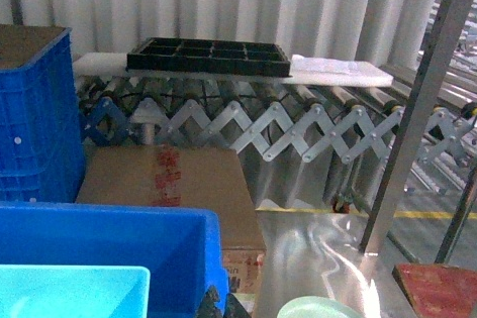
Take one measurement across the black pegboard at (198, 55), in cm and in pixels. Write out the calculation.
Physical size ≈ 47.3 cm
Edges: (129, 52), (288, 60)
Size in pixels = √((288 - 129)² + (60 - 52)²) = 159 px
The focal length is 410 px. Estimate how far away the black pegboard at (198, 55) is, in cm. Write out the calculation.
Depth = focal length · physical size / size in pixels = 410 · 47.3 / 159 = 122.0 cm
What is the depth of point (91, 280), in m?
0.518
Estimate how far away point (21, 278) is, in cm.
51.8
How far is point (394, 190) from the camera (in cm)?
92.9
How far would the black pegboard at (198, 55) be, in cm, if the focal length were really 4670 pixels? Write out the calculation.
Depth = focal length · physical size / size in pixels = 4670 · 47.3 / 159 = 1389.3 cm
